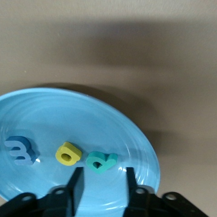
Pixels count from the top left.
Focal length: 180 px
- Is the blue plate at (104, 118) positioned less than 100 mm from the arm's fingertips? Write 1 for yes and 0 for no.
- 1
